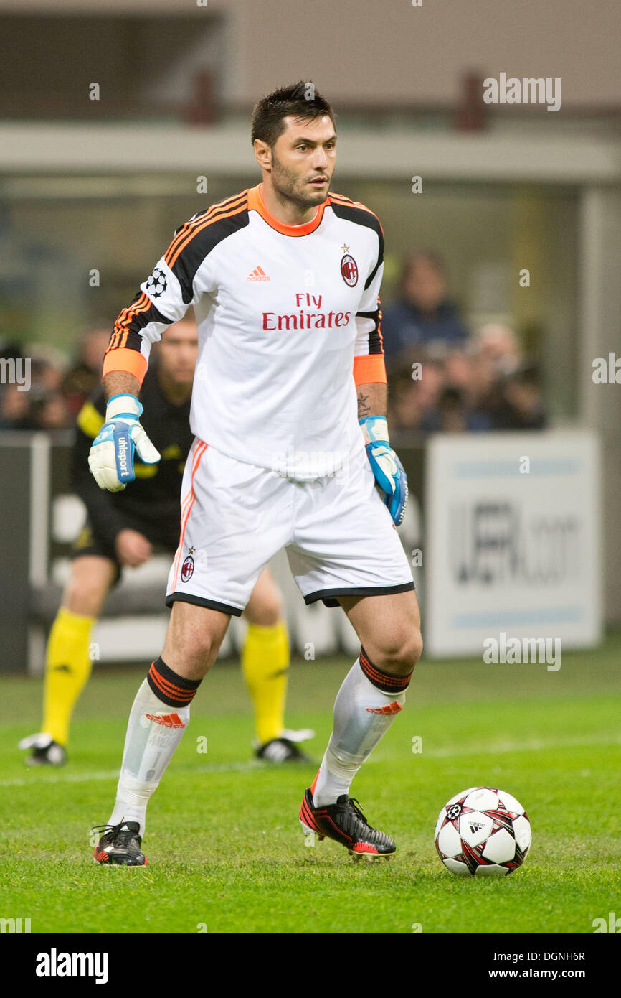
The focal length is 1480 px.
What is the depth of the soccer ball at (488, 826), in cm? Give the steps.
Edges: (434, 832), (531, 832)
True span ≈ 29.9 cm
Span in pixels = 531 - 434 = 97 px
Depth = focal length * true span / span in pixels = 1480 * 29.9 / 97 = 456.2 cm
